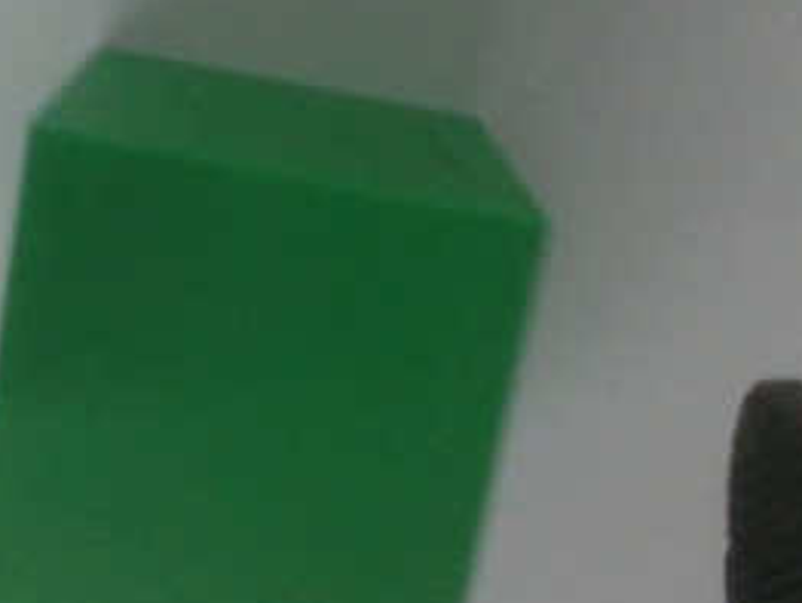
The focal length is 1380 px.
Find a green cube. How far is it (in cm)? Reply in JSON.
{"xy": [252, 399], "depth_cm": 13.0}
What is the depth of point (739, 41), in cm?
17.0
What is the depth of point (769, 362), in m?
0.18
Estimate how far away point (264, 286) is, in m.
0.13
